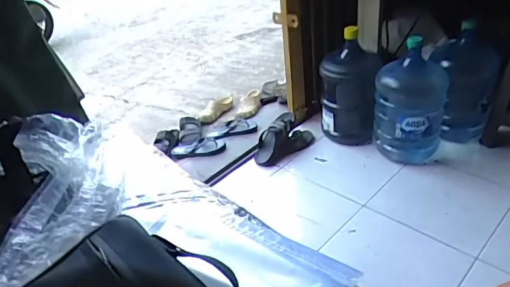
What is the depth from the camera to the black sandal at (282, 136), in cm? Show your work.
Edge pixels: (255, 162), (311, 132)
True span across the line of sight ≈ 27.9 cm
Span in the image = √((311 − 255)² + (162 − 132)²) = 64 px
Focal length ≈ 430 px
Distance = focal length × true span ÷ span in the image = 430 × 27.9 ÷ 64 = 187.5 cm
